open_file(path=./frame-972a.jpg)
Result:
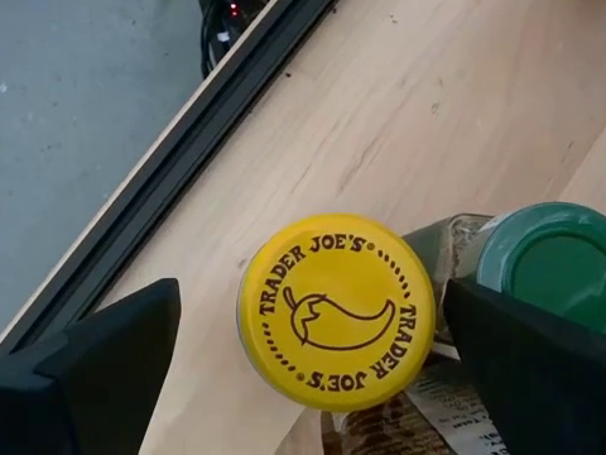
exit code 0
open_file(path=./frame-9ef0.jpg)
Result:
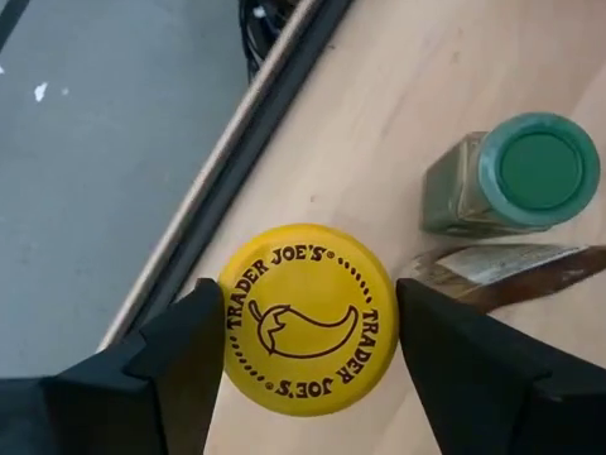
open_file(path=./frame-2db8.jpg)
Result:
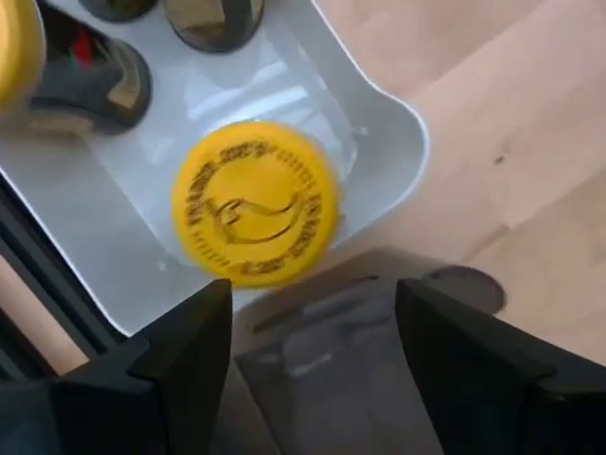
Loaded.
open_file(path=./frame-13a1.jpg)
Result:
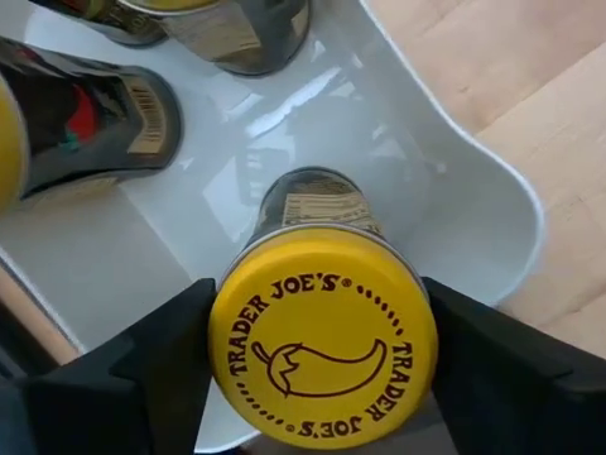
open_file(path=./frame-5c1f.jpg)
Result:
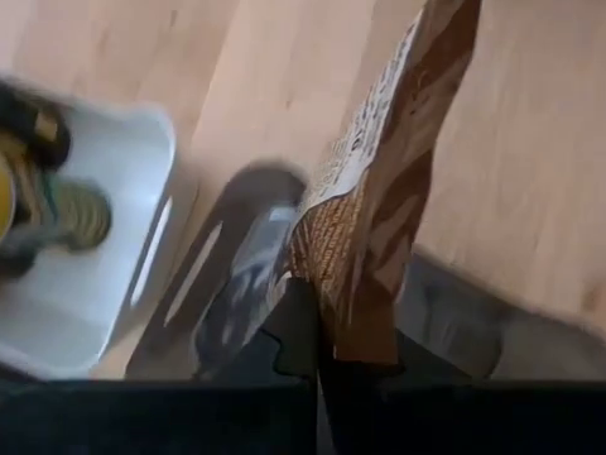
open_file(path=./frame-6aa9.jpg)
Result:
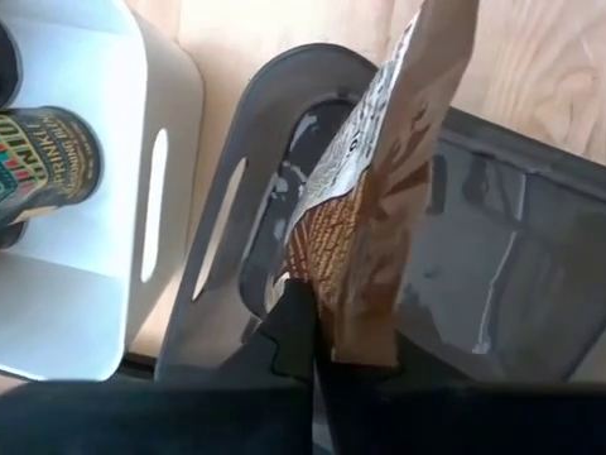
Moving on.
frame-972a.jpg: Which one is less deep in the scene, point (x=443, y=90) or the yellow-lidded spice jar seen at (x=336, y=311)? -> The yellow-lidded spice jar seen at (x=336, y=311), by the look of it.
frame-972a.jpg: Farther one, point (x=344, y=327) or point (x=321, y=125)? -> It's point (x=321, y=125).
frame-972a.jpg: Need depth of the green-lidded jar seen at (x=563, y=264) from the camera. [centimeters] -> It's 10.0 cm away.
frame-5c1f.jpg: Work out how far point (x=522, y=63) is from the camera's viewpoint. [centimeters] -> The depth is 27.8 cm.
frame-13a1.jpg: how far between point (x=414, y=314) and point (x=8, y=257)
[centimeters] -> approx 11.9 cm
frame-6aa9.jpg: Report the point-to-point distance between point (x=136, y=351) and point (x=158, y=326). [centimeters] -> I get 2.2 cm.
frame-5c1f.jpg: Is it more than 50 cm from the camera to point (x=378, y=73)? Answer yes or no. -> no
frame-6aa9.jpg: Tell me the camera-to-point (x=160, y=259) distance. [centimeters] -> Roughly 17.1 cm.
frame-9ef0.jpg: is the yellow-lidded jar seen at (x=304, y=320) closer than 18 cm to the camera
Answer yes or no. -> yes
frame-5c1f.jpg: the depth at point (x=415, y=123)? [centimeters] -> Roughly 7.8 cm.
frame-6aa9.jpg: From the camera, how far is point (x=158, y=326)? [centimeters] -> About 22.4 cm from the camera.
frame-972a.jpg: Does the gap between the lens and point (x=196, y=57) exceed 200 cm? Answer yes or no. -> no
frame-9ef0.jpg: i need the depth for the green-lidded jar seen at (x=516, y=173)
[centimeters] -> Around 15.5 cm.
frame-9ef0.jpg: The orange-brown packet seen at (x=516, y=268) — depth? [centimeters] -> Roughly 15.2 cm from the viewpoint.
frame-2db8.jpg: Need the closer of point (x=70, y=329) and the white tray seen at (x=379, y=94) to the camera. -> The white tray seen at (x=379, y=94) is closer to the camera.
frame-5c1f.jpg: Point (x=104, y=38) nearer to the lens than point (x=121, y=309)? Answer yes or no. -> no
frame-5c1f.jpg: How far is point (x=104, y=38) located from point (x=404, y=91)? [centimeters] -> ~27.7 cm
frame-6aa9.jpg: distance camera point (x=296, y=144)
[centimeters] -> Looks like 19.2 cm.
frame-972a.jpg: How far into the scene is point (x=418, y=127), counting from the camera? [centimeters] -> The camera is 21.6 cm from point (x=418, y=127).
